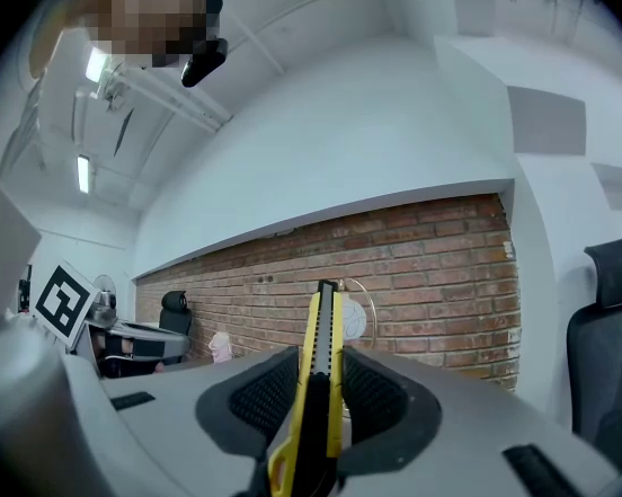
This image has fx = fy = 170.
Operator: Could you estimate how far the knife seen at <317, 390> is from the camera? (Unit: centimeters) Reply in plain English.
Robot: Around 8.8 centimetres.
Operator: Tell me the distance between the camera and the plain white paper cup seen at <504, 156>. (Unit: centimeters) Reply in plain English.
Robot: This image doesn't seem to have a plain white paper cup in it.
